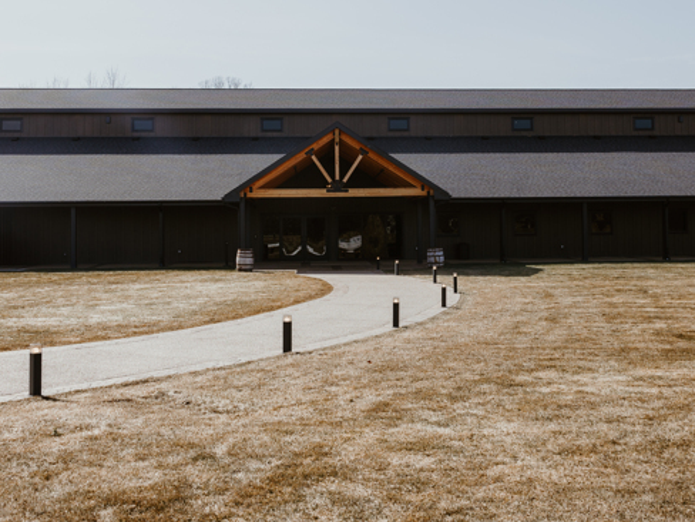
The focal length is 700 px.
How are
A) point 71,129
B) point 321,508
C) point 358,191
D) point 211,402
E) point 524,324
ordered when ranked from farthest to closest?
point 71,129 > point 358,191 > point 524,324 > point 211,402 > point 321,508

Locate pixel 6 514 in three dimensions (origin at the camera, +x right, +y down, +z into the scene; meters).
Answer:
(-2.27, 1.67, 4.87)

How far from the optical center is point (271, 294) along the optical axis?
1855 cm

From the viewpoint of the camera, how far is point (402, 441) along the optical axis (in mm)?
6232

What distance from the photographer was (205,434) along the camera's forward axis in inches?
258

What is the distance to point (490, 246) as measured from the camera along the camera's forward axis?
31.6m

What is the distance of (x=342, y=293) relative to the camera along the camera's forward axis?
61.2ft

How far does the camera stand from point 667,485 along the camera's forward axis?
518 centimetres

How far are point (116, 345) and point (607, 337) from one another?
25.7 ft

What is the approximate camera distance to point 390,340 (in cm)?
1151

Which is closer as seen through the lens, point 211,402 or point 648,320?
point 211,402

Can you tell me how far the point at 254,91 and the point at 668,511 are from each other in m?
36.2

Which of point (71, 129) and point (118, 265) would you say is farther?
point (71, 129)

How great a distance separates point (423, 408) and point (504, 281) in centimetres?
1492

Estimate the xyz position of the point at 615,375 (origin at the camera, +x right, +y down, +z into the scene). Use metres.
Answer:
(3.28, 1.38, 8.61)

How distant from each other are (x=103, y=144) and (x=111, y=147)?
70 centimetres

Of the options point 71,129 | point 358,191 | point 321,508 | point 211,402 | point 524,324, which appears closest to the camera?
point 321,508

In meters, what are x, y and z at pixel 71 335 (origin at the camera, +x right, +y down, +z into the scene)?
(-4.75, 1.26, 12.32)

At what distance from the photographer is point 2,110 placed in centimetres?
3523

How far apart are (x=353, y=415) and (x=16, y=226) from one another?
2766 cm

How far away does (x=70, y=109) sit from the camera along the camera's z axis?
35.4 meters

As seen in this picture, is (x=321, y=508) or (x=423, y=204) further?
(x=423, y=204)

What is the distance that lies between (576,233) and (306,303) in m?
19.2
